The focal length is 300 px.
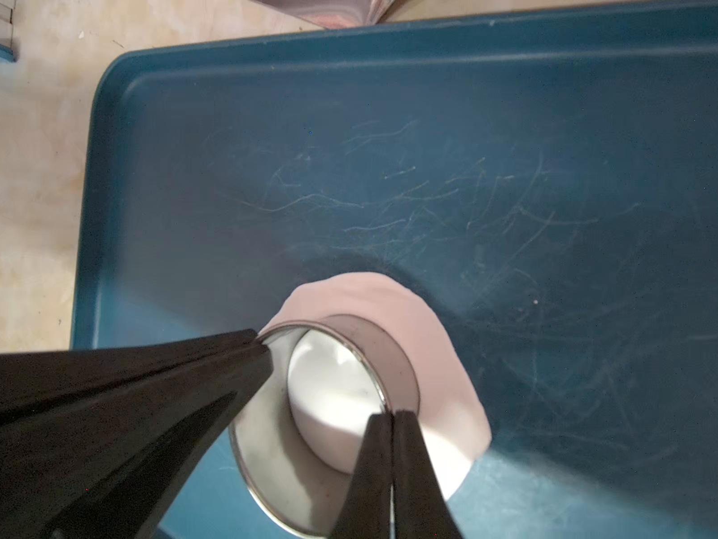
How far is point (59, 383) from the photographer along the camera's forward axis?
84 millimetres

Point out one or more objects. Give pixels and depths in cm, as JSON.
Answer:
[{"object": "steel cup", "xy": [268, 447], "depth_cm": 13.1}]

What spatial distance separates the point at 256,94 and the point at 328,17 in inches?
1.92

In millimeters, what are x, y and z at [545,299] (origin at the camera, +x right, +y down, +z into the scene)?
(65, 10, 99)

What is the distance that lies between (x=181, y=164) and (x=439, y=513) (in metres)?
0.20

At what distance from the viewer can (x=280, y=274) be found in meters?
0.15

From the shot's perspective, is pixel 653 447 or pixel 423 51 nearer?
pixel 653 447

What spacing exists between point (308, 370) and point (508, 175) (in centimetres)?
11.1

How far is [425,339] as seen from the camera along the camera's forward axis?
117 mm

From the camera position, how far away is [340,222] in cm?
13.5

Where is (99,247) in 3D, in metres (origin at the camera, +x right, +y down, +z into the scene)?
(-0.168, -0.014, 0.214)

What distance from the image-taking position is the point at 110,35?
219 mm

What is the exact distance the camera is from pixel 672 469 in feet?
0.28

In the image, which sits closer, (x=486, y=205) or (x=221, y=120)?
(x=486, y=205)

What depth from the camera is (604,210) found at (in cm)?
9.1

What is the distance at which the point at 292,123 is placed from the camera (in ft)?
0.48

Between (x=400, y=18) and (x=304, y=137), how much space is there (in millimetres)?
63

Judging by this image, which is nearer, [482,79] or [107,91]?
[482,79]
